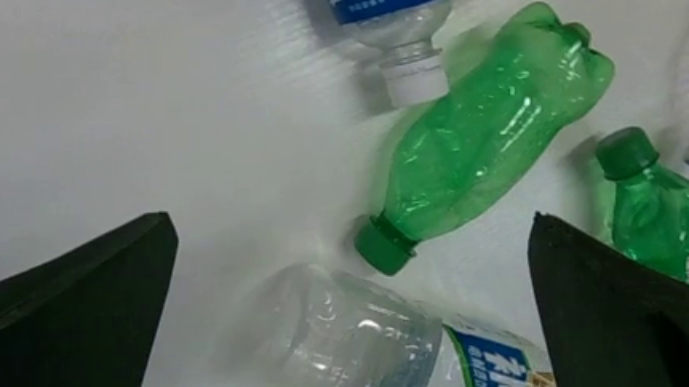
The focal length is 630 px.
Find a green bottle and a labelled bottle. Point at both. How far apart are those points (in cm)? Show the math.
Green bottle: pixel (469, 149), depth ~ 32.1 cm
Labelled bottle: pixel (365, 357), depth ~ 29.6 cm
Gap in the image plane ~ 11.2 cm
Depth gap = 32.1 - 29.6 = 2.5 cm
Straight-line distance = sqrt(gap in the image plane**2 + depth gap**2) = sqrt(11.2**2 + 2.5**2) = 11.5 cm
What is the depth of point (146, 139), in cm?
31.4
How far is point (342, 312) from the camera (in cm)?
29.5
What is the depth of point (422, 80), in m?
0.304
